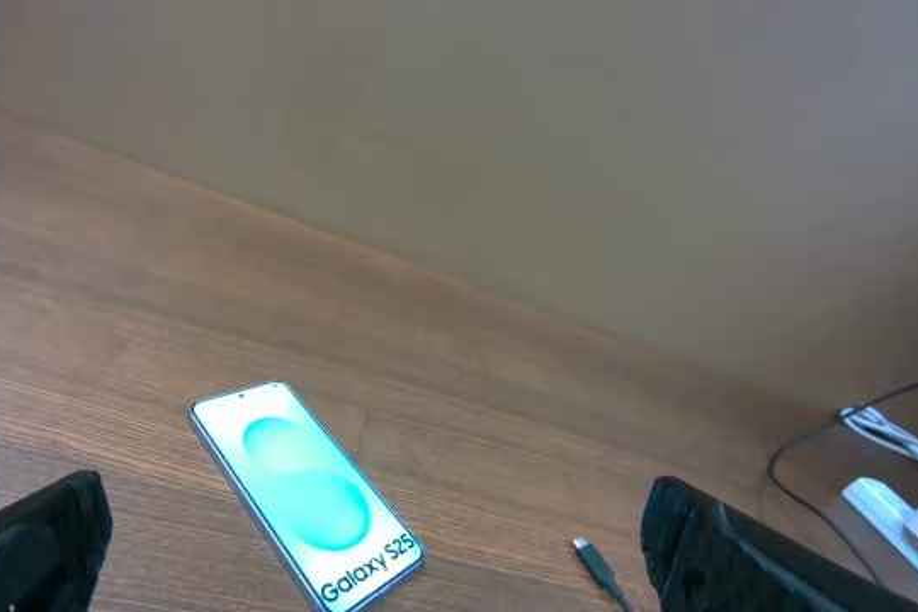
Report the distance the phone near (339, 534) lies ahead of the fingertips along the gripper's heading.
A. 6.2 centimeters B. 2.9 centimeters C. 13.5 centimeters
C
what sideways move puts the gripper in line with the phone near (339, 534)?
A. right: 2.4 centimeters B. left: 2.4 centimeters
B
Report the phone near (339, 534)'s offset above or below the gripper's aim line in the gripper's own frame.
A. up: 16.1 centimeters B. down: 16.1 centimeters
B
